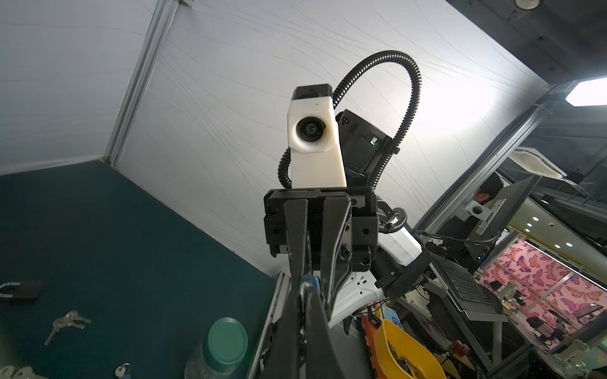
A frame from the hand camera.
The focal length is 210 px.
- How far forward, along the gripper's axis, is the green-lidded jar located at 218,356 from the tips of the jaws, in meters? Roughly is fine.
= 0.14
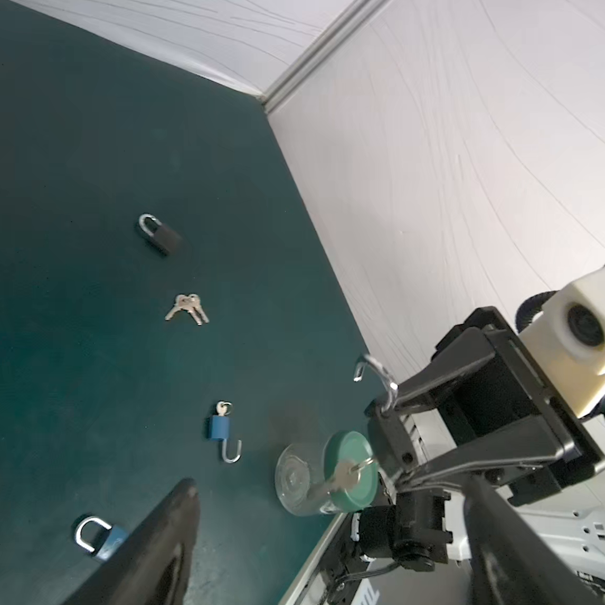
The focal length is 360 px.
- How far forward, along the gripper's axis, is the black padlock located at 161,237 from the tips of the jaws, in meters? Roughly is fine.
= 0.37
